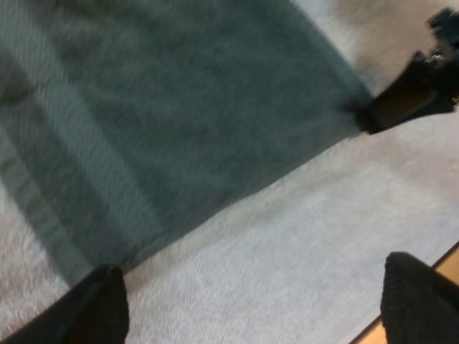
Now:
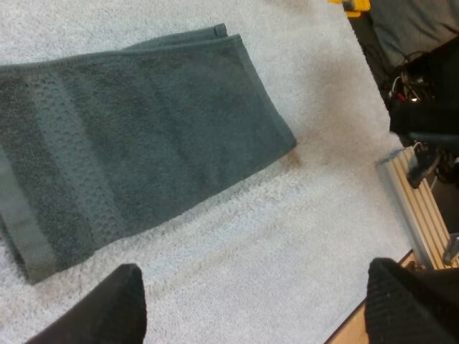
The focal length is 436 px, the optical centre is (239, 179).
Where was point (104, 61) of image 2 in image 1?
[98, 12]
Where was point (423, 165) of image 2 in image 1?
out of view
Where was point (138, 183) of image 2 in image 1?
[145, 142]
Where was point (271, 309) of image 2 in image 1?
[315, 268]
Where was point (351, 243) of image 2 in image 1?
[427, 187]
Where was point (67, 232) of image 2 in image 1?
[66, 200]
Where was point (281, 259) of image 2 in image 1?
[328, 211]
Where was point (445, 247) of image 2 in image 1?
out of view
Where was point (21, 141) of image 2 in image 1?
[11, 110]
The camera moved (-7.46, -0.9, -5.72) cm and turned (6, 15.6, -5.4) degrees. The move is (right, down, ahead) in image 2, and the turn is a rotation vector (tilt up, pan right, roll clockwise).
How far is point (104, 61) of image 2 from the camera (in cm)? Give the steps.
In image 1: (98, 12)
Lens distortion: small
Without the rotation = (98, 12) rotated by (-6, -15.6, 5.4) degrees = (-24, 25)
Disparity in x = -24 - 104 = -128 px
Pixels from centre = -24 - 239 = -263 px
Depth = (focal length · move right - pixels from centre · move ahead) / disparity = (436 · (-7.46) - (-263) · (-5.72)) / (-128) = (-3252.56 - 1504.36) / (-128) = -4756.92 / (-128) = 37.2 cm
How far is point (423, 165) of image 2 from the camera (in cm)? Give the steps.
In image 1: out of view, so can't triangulate
Depth ≈ 60.6 cm
